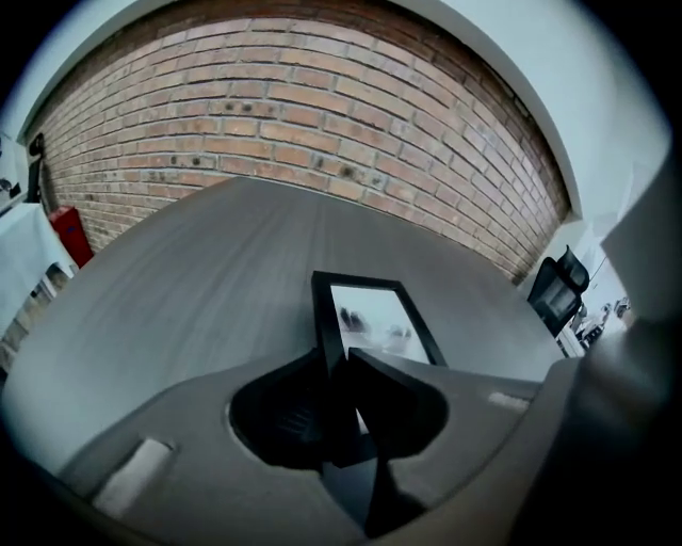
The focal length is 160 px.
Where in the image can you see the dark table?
(180, 287)

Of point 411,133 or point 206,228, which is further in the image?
point 411,133

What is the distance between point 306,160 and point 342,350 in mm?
521

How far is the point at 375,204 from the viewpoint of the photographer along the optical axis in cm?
52.9

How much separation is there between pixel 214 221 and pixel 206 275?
12.5cm

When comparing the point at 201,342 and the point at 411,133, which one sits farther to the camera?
the point at 411,133

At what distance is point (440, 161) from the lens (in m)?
0.434

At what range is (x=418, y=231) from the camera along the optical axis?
0.502 metres

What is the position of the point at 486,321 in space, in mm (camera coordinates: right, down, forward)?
(270, 90, 229)

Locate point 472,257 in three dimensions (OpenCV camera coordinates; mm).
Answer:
(545, -61, 548)

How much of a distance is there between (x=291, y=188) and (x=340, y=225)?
0.252 m

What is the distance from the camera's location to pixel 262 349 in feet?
0.352

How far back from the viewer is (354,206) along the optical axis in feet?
1.610

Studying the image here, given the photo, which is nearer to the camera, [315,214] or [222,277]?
[222,277]

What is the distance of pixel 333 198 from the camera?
19.10 inches

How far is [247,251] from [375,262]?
0.185 metres

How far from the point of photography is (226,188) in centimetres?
32.5

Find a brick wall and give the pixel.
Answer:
(319, 116)

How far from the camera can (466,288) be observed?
0.986 feet
